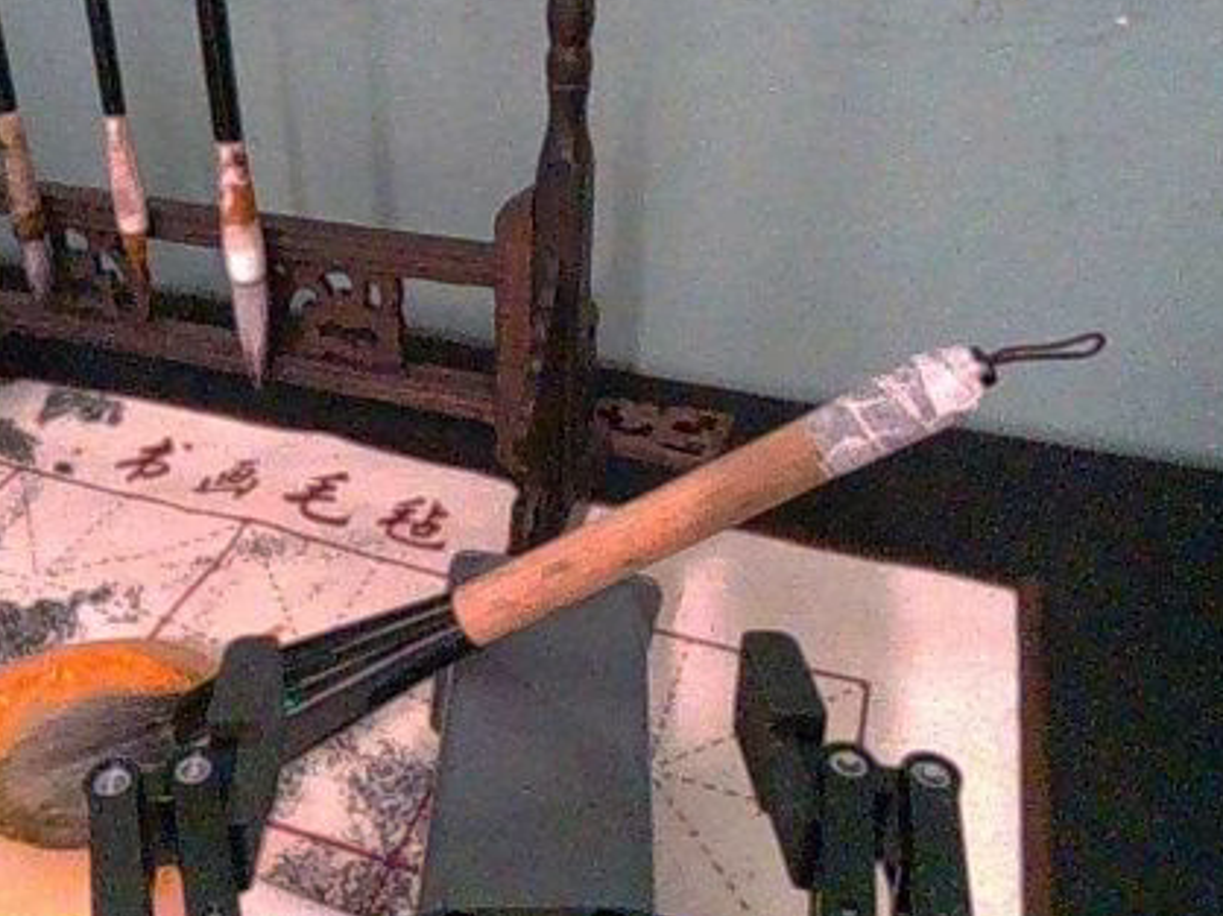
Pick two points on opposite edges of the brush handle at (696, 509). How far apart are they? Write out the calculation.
Physical size ≈ 11.6 cm
Opposite edges: (461, 628), (983, 365)
Size in pixels = √((983 - 461)² + (628 - 365)²) = 585 px
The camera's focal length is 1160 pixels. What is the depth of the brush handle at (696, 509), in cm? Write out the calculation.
Depth = focal length · physical size / size in pixels = 1160 · 11.6 / 585 = 23.0 cm
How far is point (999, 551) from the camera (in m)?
0.37
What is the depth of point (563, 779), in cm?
22.5
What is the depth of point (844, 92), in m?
0.40
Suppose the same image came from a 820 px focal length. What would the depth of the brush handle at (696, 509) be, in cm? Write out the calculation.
Depth = focal length · physical size / size in pixels = 820 · 11.6 / 585 = 16.3 cm
